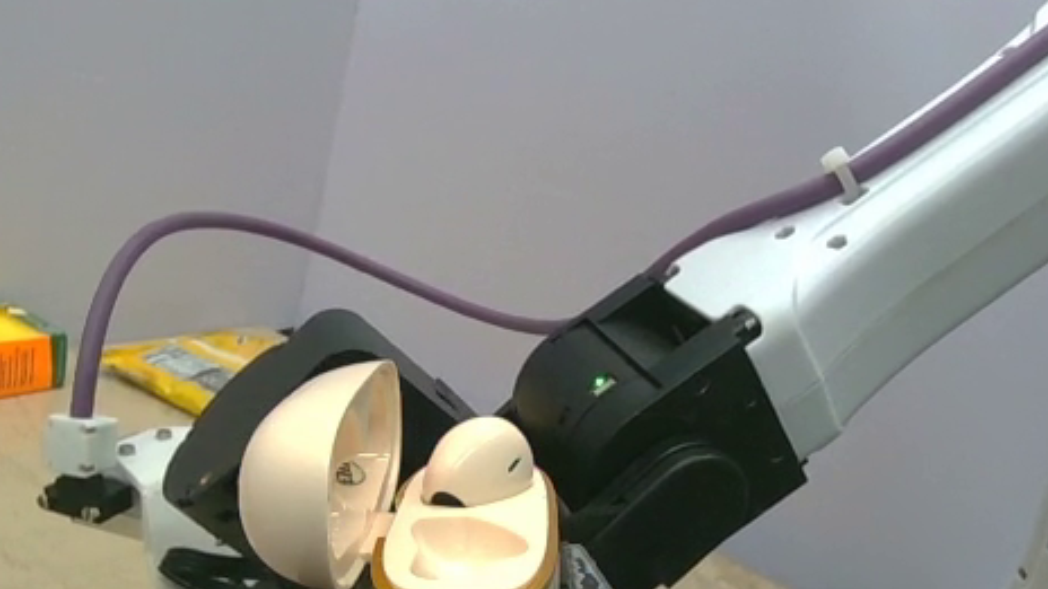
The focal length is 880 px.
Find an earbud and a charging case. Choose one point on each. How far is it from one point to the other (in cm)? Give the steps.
Earbud: pixel (479, 463), depth ≈ 12.4 cm
Charging case: pixel (466, 576), depth ≈ 10.5 cm
Difference across the image ≈ 1.3 cm
Depth difference = 12.4 - 10.5 = 1.9 cm
Distance = √(difference across the image² + depth difference²) = √(1.3² + 1.9²) = 2.3 cm
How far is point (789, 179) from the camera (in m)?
0.727
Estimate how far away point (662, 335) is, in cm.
26.1
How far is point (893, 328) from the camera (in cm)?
25.9
